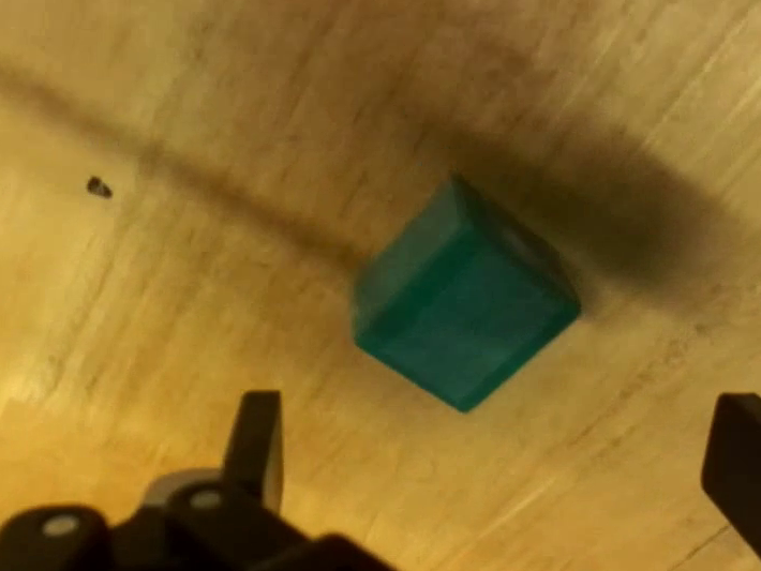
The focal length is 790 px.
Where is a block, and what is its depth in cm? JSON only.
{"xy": [467, 304], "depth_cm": 16.9}
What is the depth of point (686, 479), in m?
0.235
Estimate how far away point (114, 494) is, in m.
0.245
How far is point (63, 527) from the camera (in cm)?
10.4
